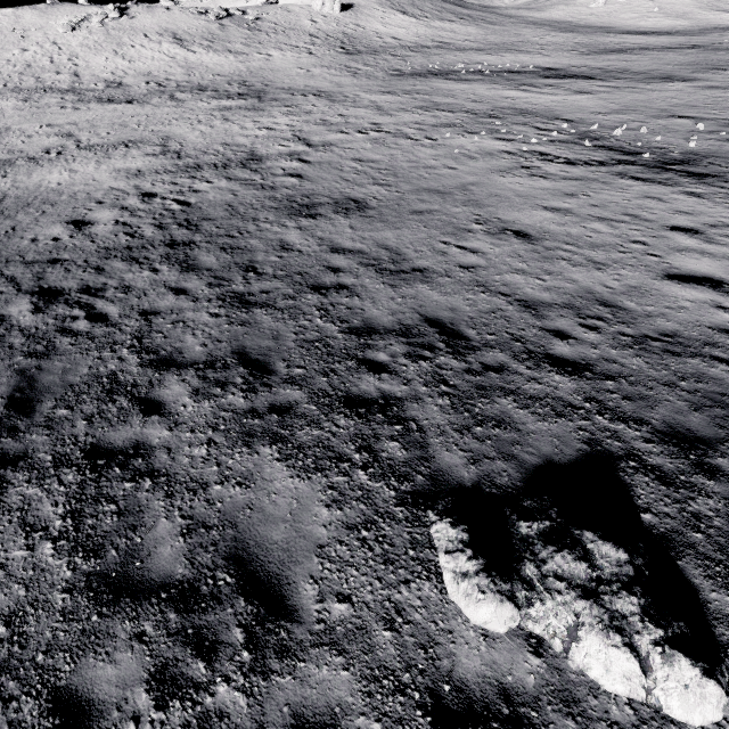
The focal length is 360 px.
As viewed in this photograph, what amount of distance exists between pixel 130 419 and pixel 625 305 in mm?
10741

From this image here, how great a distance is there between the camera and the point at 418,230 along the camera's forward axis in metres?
11.9

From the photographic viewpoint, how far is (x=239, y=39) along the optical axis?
43344 millimetres

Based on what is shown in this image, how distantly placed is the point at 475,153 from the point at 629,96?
1720 cm

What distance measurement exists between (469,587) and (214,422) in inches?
179

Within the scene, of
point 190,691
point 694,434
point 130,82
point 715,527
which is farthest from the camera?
point 130,82

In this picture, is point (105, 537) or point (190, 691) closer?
point (190, 691)

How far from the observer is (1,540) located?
4.73 meters

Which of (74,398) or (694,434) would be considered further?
(74,398)

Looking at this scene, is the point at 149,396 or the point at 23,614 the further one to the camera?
the point at 149,396

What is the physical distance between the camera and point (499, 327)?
8086 millimetres

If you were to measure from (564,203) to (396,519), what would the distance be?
1314 centimetres

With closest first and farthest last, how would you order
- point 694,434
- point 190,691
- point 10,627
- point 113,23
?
point 190,691 → point 10,627 → point 694,434 → point 113,23

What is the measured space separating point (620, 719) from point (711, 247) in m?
12.3

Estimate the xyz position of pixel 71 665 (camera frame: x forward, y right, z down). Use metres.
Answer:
(3.79, -3.05, 3.13)

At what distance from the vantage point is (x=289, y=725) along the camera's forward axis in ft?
11.2

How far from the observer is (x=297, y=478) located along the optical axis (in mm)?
5332

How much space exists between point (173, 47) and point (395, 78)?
2673 cm

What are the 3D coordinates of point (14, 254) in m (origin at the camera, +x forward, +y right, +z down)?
(11.59, -11.13, -3.49)

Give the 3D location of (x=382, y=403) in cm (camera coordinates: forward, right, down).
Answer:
(644, 31, 69)

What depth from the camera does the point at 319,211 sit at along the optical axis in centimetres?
1335

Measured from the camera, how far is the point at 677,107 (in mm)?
22391

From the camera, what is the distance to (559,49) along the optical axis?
140 ft
